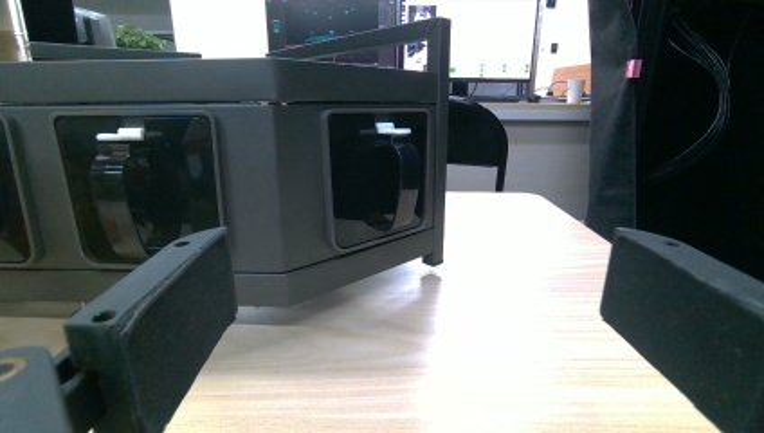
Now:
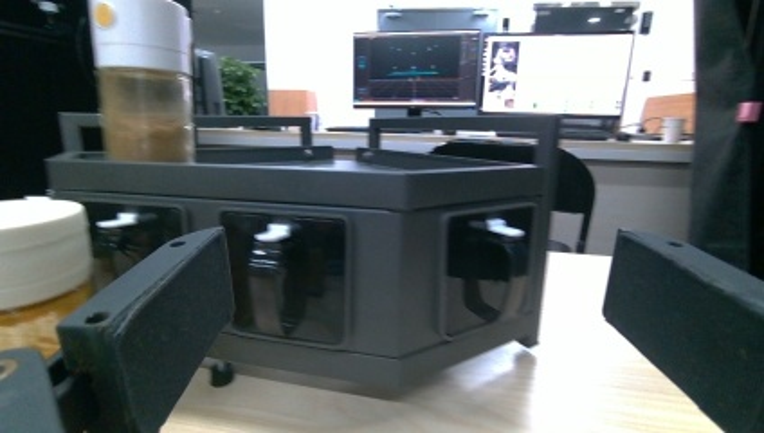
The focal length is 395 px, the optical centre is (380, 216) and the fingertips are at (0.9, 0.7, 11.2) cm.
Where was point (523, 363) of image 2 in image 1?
[428, 281]
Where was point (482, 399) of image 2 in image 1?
[384, 314]
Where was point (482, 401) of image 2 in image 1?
[384, 316]
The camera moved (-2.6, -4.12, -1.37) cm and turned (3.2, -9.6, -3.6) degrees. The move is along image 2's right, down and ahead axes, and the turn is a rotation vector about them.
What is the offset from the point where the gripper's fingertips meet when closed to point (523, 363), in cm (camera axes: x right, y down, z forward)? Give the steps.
Match in image 1: (428, 281)
Lens distortion: small
Corrected for the turn = (428, 281) rotated by (-3.2, 9.6, 3.6) degrees = (493, 312)
Parallax in y = 312 - 363 = -51 px
Pixels from centre = 312 - 216 = 96 px
Depth = (focal length * move down - pixels from centre * move ahead) / parallax = (395 * (-4.12) - 96 * (-1.37)) / (-51) = (-1627.4 - (-131.52)) / (-51) = -1495.88 / (-51) = 29.3 cm
Right of the camera = (x - centre x) * depth / focal length = (523 - 380) * 29.3 / 395 = 10.6 cm
Down from the camera = (y - centre y) * depth / focal length = (363 - 216) * 29.3 / 395 = 10.9 cm
Offset = (right, down, depth) - fingertips = (10.6, 10.9, 29.3) - (0.9, 0.7, 11.2) = (9.7, 10.2, 18.1) cm
Is that point where the fingertips would close? no
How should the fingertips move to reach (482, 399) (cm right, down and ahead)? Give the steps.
Match in image 1: (384, 314)
Lens distortion: small
Corrected for the turn = (384, 314) rotated by (-3.2, 9.6, 3.6) degrees = (444, 342)
Parallax in y = 342 - 399 = -57 px
Pixels from centre = 342 - 216 = 126 px
Depth = (focal length * move down - pixels from centre * move ahead) / parallax = (395 * (-4.12) - 126 * (-1.37)) / (-57) = (-1627.4 - (-172.62)) / (-57) = -1454.78 / (-57) = 25.5 cm
Right of the camera = (x - centre x) * depth / focal length = (482 - 380) * 25.5 / 395 = 6.6 cm
Down from the camera = (y - centre y) * depth / focal length = (399 - 216) * 25.5 / 395 = 11.8 cm
Offset = (right, down, depth) - fingertips = (6.6, 11.8, 25.5) - (0.9, 0.7, 11.2) = (5.7, 11.1, 14.3) cm
Is that point where the fingertips would close? no
